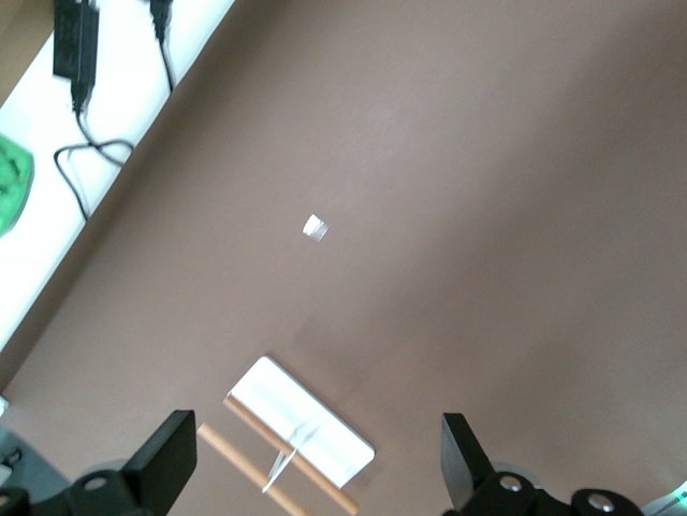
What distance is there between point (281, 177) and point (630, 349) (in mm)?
540

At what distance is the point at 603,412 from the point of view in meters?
0.588

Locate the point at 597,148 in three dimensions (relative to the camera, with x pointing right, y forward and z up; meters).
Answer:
(0.318, 0.523, 0.144)

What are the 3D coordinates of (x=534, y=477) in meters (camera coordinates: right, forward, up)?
(0.283, 0.624, -0.325)

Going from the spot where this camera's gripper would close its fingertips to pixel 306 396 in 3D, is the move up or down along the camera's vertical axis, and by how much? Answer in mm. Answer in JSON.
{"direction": "down", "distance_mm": 148}

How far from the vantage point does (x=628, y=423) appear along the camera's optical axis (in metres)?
0.586

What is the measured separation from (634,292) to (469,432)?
541 mm

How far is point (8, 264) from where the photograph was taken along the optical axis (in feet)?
2.273

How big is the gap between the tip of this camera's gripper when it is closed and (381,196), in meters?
0.445

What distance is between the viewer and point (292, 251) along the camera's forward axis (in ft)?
2.014

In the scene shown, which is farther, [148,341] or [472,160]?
[148,341]

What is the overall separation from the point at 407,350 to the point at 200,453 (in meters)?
0.408

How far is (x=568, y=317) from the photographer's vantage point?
57.0cm

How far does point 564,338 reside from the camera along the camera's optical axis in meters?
0.576

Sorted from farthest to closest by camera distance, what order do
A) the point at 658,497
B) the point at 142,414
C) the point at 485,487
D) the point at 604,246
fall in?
the point at 142,414 > the point at 658,497 > the point at 604,246 > the point at 485,487

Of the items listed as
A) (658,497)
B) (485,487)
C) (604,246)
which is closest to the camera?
(485,487)

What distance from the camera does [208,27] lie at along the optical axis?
1.865 feet

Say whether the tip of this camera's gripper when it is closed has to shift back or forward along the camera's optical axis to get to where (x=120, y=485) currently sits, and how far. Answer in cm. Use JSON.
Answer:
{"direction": "back", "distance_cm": 6.1}

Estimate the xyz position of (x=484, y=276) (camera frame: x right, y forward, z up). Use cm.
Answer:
(19.1, 57.7, -2.0)

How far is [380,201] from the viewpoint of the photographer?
1.902 ft

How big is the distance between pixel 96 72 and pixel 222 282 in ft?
1.168

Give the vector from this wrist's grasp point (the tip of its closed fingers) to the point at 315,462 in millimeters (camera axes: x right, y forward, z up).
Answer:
(-42, 516, -266)

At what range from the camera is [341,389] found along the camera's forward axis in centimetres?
64.6

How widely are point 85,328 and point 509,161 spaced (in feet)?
2.353

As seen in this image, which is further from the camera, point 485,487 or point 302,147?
point 302,147

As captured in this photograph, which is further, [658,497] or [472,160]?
[658,497]

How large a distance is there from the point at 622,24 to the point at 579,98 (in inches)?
3.57
